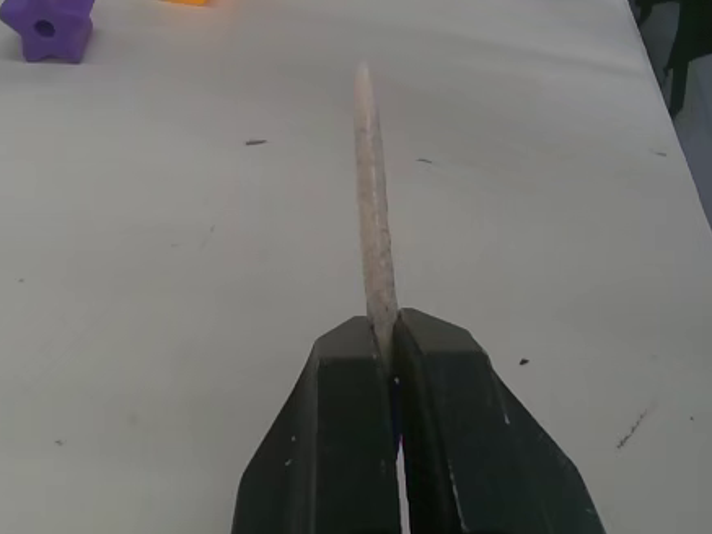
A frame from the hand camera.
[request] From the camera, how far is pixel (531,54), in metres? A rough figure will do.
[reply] 0.30 metres.
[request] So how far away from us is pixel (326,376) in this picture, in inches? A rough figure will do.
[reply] 3 inches.
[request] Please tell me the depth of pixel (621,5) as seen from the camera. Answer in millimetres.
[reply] 347 millimetres.
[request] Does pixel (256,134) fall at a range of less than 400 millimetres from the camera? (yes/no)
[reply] Yes.
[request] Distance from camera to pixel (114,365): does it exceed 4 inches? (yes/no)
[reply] Yes.
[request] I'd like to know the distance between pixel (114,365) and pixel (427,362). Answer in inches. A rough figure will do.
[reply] 4 inches.
